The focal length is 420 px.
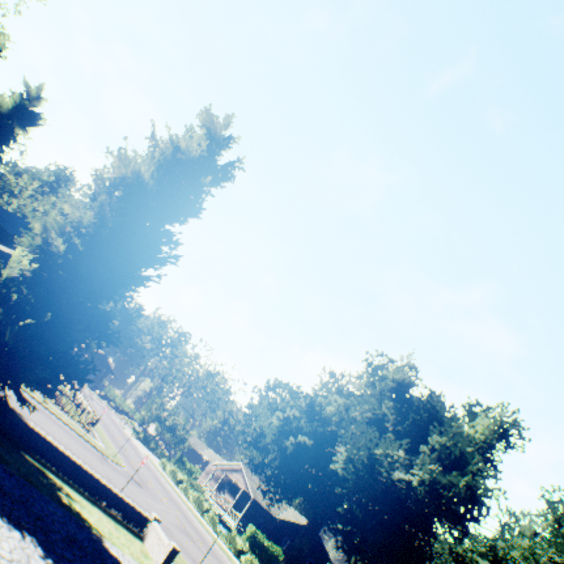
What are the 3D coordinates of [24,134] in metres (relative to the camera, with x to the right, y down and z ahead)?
(-20.07, -11.55, 29.93)

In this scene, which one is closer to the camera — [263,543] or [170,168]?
[170,168]

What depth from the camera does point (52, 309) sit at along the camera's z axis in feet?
47.5

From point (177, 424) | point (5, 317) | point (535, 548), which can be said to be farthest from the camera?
point (177, 424)

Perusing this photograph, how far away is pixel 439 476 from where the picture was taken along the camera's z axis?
3340cm

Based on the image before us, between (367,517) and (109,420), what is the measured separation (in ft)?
109

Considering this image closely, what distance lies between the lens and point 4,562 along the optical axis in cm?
885

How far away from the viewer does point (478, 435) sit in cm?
3696

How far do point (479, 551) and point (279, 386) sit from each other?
30319 millimetres

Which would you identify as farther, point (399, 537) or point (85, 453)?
point (399, 537)

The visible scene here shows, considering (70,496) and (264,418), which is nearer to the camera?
(70,496)

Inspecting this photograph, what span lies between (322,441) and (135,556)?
24.9 meters

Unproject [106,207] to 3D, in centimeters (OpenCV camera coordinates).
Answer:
(-766, -329, 1732)

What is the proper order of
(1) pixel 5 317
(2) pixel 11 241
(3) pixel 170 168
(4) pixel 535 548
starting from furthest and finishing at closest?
(4) pixel 535 548, (2) pixel 11 241, (3) pixel 170 168, (1) pixel 5 317

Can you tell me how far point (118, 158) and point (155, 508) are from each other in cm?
2214

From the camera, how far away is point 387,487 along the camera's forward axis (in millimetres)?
32074

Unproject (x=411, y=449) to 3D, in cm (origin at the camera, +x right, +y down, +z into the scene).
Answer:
(1087, 1415, 3857)

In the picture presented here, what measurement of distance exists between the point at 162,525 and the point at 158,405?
4416cm

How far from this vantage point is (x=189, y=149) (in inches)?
689

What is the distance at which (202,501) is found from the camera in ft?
142

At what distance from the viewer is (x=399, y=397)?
138 ft

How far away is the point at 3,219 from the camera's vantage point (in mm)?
39614

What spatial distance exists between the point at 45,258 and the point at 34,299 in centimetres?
152
